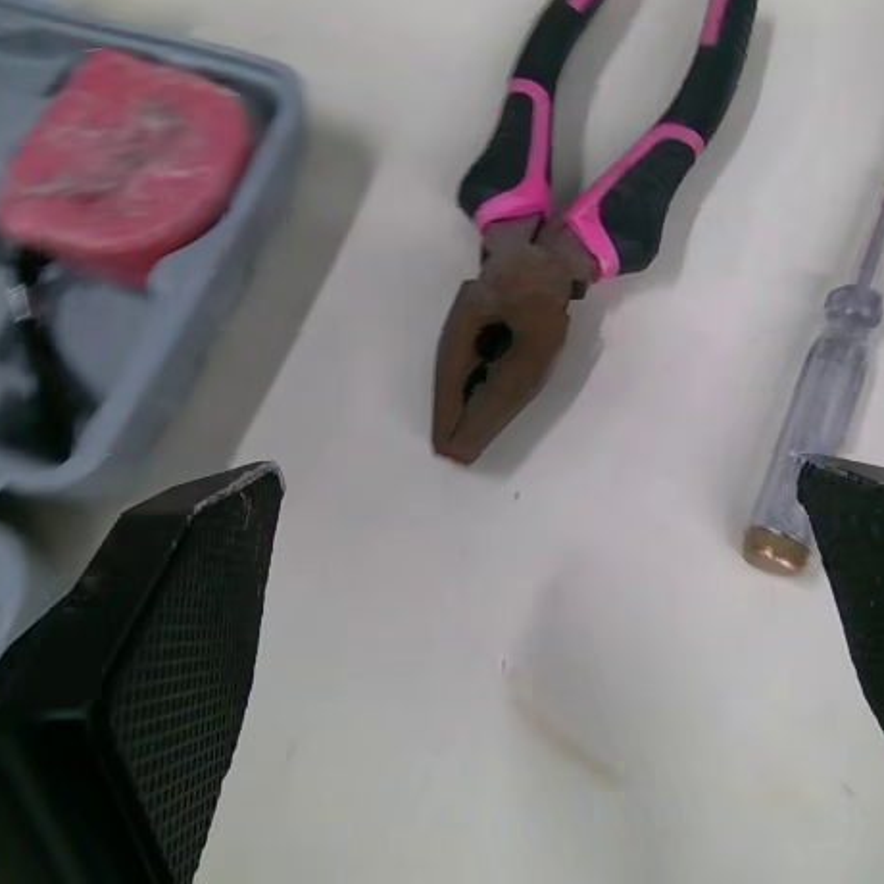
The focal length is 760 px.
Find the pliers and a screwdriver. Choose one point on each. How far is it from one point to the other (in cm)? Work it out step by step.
Pliers: at (506, 325), depth ≈ 16.9 cm
Screwdriver: at (819, 414), depth ≈ 16.4 cm
Offset in the image plane ≈ 7.1 cm
Depth offset = 16.9 - 16.4 = 0.5 cm
Distance = √(offset in the image plane² + depth offset²) = √(7.1² + 0.5²) = 7.1 cm
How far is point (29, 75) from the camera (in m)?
0.20
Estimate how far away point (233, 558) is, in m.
0.08
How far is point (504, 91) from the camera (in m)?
0.20
